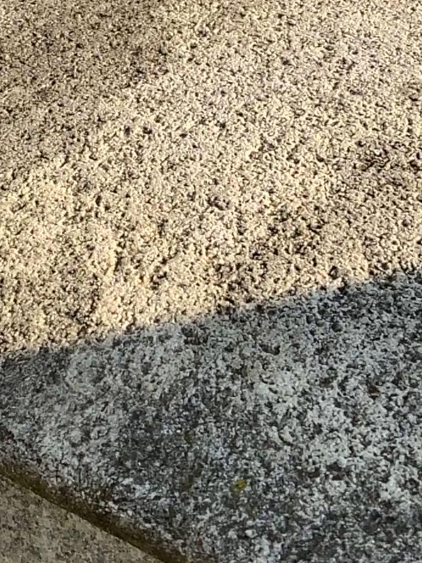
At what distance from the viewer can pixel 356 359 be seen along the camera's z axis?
57 cm

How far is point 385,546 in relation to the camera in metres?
0.48

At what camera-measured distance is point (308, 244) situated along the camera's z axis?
26.0 inches

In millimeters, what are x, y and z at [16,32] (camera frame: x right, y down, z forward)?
(-192, -244, 978)

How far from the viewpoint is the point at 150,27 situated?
976mm

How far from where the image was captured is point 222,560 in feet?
1.57

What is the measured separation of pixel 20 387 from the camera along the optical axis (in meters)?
0.57

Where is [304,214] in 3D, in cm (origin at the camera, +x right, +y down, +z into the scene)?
(6, -4, 69)

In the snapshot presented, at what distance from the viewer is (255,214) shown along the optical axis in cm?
69

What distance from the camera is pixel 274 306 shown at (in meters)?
0.61

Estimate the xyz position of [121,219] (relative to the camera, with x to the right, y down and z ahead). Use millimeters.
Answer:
(-61, -42, 695)

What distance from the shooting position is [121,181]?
29.0 inches
